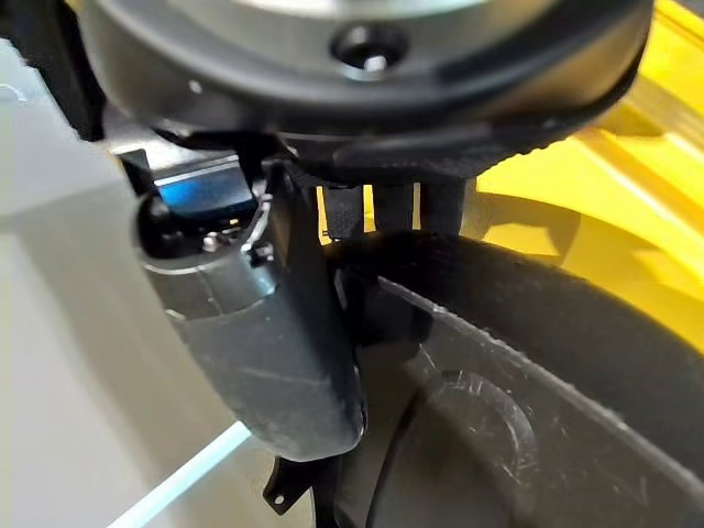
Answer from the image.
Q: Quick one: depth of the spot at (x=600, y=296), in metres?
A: About 0.077 m.
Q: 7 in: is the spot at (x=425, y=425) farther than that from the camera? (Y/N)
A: N.
